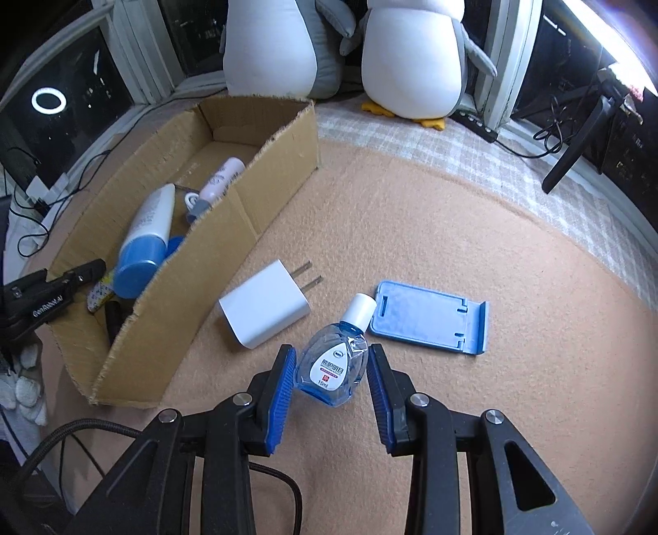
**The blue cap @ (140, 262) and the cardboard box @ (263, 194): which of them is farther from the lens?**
the cardboard box

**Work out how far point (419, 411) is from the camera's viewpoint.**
7.1 cm

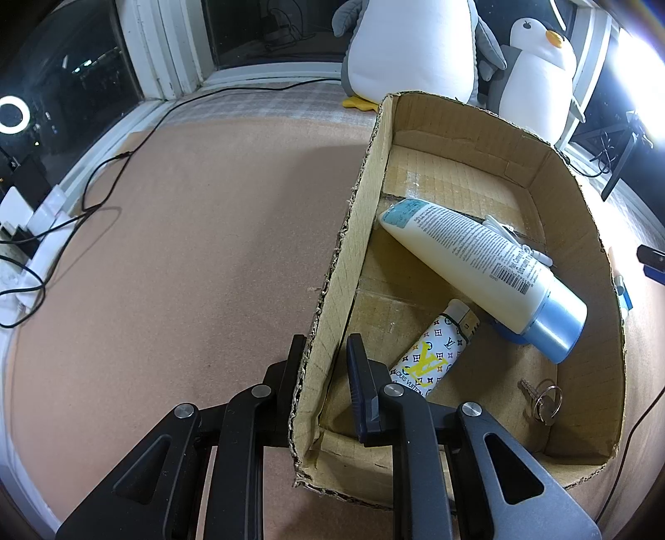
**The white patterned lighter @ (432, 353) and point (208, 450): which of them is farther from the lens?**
the white patterned lighter @ (432, 353)

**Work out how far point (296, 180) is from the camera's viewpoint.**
19.9 cm

